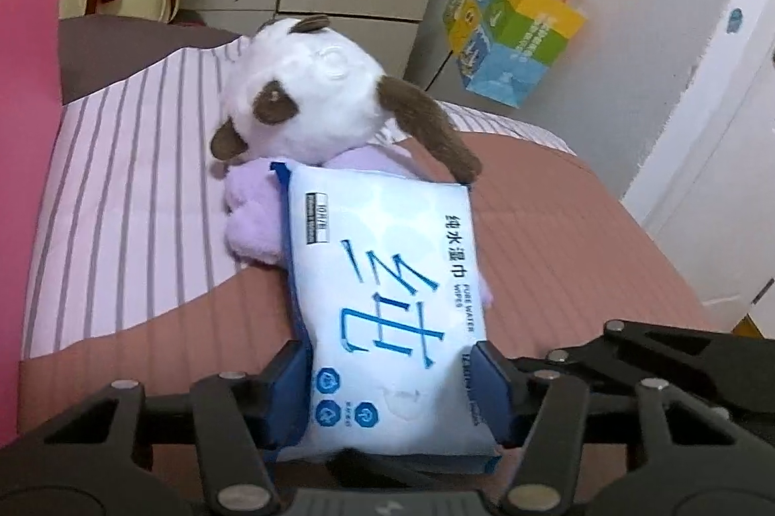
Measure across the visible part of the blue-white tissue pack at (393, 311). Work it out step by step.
Actual span ≈ 6.7 cm
Edges: (293, 313), (482, 310)
Span in the image = sqrt((482 - 293)^2 + (313 - 310)^2) = 189 px
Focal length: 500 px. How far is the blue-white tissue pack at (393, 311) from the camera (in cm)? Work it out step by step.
Distance = focal length * actual span / span in the image = 500 * 6.7 / 189 = 17.7 cm
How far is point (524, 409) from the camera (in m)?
0.110
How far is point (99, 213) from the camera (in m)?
0.196
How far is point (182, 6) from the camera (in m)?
0.784
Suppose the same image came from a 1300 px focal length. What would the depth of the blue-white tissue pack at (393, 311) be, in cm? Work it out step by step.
Distance = focal length * actual span / span in the image = 1300 * 6.7 / 189 = 46.1 cm
